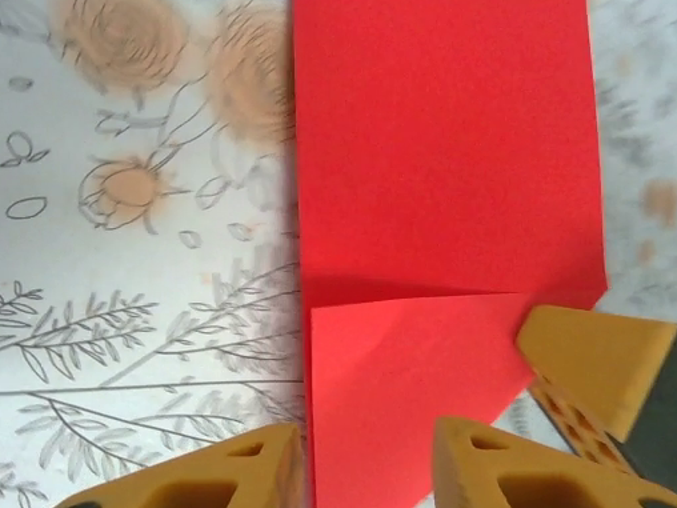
In gripper coordinates, the vertical delta from the gripper's pointing axis to the sheet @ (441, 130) is 34 millimeters up.
Projected onto the approach axis, the distance from the fingertips to the sheet comes to 98 millimeters.
Seen from the wrist camera, the sheet is offset from the fingertips by 24 millimeters right.
